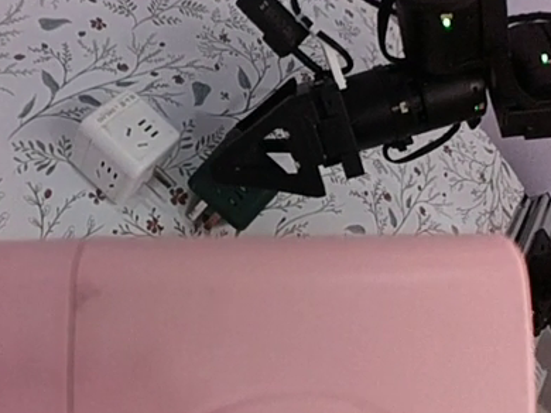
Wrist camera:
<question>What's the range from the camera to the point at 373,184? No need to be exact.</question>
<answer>Approx. 526 millimeters.</answer>
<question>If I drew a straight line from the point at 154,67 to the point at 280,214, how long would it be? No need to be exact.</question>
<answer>Approx. 185 millimeters.</answer>
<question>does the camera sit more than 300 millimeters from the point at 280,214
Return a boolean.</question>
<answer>True</answer>
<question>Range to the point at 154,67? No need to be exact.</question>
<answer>Approx. 441 millimeters.</answer>
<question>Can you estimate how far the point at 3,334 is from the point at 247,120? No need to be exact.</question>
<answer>Approx. 343 millimeters.</answer>
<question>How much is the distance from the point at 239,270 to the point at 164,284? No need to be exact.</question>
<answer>Approx. 7 millimeters.</answer>
